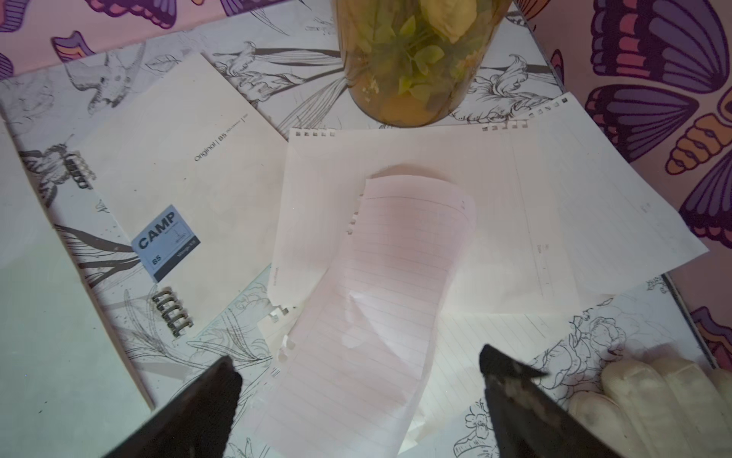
Q: How far ahead, along the approach direction, is the blue label at pixel x=164, y=244 from the gripper fingers? A rough figure will do. Tell me briefly.
A: 166 millimetres along the approach axis.
Q: how much do we shift the wrist sideways to center the fingers on the blue label at pixel x=164, y=244
A rough figure will do. Tell me briefly.
A: 205 millimetres left.
